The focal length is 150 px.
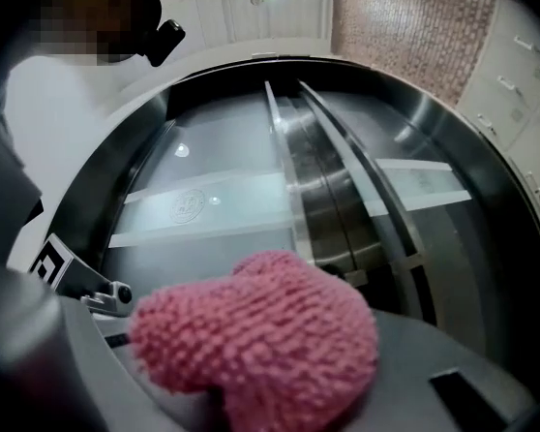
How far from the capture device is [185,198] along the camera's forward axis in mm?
452

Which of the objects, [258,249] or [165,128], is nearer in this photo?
[258,249]

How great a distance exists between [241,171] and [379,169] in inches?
16.53

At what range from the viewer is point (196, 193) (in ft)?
1.49

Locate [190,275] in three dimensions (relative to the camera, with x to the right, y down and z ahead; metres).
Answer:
(-0.200, 0.146, 0.327)

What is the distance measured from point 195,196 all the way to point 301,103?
0.80 meters

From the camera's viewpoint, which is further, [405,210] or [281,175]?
[281,175]

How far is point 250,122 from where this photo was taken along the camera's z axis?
66.9cm

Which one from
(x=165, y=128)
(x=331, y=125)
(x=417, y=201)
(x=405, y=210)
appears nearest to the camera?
(x=405, y=210)

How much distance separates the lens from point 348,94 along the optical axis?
34.67 inches

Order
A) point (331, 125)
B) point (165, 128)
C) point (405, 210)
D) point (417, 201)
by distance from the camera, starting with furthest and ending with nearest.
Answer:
point (165, 128)
point (331, 125)
point (417, 201)
point (405, 210)

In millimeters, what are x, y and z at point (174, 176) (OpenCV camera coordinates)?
(-374, -153, 516)

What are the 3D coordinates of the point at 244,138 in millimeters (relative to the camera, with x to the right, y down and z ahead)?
(-115, -332, 590)

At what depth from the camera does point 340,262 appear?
0.946 ft

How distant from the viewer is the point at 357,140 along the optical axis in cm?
38.7

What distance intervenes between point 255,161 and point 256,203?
18.6cm

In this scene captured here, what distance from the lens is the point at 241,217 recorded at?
1.282 ft

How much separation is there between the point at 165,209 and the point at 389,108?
148.0 centimetres

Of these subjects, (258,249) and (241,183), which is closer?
(258,249)

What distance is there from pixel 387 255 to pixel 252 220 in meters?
0.35

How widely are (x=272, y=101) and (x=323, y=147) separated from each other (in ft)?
1.14

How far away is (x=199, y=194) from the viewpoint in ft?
1.48

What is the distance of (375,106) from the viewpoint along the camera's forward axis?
2.489 ft
